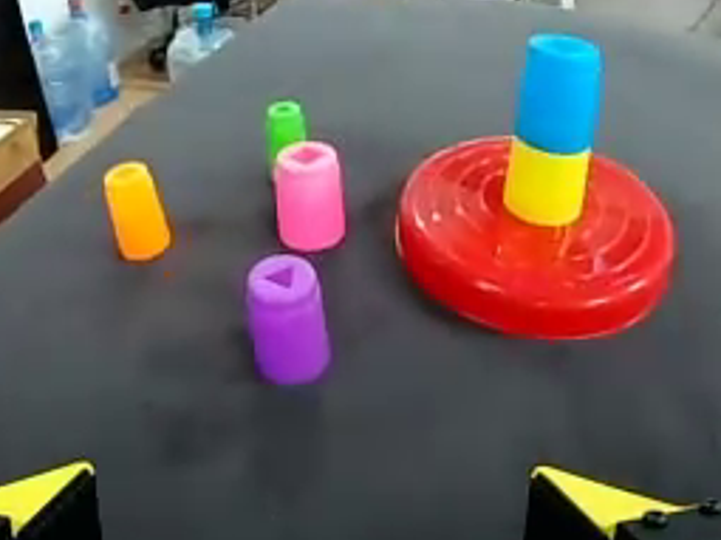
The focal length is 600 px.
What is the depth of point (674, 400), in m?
0.256
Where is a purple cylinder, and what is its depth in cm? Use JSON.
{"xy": [286, 326], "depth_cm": 26.3}
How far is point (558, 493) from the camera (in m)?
0.097
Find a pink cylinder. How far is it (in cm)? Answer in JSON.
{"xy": [306, 171], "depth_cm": 33.3}
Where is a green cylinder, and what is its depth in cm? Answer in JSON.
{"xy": [281, 114], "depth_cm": 39.5}
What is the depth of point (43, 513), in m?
0.084
